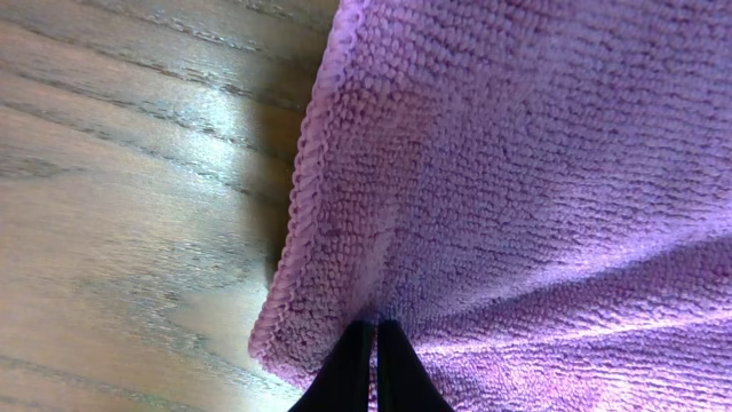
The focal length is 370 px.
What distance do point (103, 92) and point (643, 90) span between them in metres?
0.098

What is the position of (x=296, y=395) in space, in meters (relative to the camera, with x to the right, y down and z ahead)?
(-0.021, 0.056, 0.110)

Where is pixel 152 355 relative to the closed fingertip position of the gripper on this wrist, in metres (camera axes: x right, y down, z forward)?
(-0.058, 0.007, 0.005)

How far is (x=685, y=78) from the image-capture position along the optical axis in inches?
2.63

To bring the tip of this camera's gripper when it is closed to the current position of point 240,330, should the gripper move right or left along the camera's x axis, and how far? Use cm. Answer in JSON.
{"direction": "left", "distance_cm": 3.2}

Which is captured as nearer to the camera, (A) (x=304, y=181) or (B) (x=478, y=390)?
(A) (x=304, y=181)

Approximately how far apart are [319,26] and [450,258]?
0.053 metres

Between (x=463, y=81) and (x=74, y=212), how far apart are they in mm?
83

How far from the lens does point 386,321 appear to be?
88 mm

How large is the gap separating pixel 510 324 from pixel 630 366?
0.132 feet

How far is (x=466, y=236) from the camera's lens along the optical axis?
79 millimetres

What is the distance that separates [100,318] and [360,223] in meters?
0.073

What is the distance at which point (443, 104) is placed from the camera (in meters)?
0.068

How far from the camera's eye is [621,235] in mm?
80

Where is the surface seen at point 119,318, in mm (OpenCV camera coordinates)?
(-63, 28, 93)

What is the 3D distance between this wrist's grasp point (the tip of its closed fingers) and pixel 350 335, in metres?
0.016

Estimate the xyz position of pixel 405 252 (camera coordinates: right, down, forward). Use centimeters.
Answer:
(0.8, 1.0, 8.1)

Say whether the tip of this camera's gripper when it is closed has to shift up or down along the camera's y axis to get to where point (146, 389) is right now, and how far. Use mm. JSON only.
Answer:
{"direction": "down", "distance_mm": 20}

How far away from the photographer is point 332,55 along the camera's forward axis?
63 mm

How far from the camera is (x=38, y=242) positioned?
0.081 metres

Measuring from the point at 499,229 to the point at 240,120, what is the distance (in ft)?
0.185

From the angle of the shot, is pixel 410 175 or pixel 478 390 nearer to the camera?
pixel 410 175

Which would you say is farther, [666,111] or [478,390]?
[478,390]

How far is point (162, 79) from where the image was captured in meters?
0.065

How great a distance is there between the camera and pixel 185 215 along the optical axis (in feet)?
0.258
